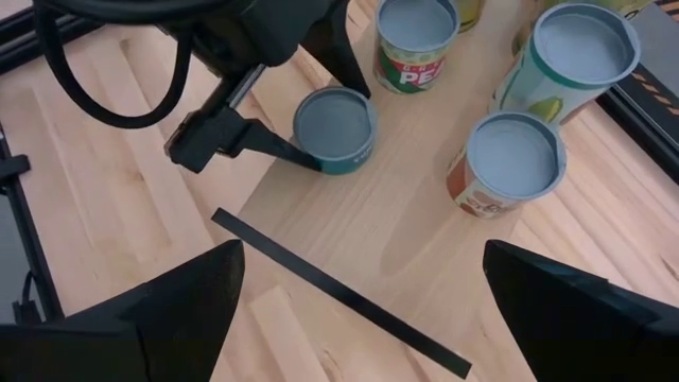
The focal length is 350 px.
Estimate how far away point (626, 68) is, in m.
0.213
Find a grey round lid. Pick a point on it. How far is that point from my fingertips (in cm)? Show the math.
Where the fingertips would meet: at (370, 251), depth ≈ 10.9 cm
Grey round lid: at (334, 128), depth ≈ 27.3 cm
Forward = object depth - fingertip depth = 27.3 - 10.9 = 16.4 cm
Right of the fingertips ≈ -1.2 cm
Down from the fingertips ≈ -6.9 cm
Total distance = √(forward² + right² + down²) = √(16.4² + (-1.2)² + (-6.9)²) = 17.8 cm
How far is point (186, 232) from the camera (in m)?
0.433
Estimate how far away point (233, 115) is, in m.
0.215
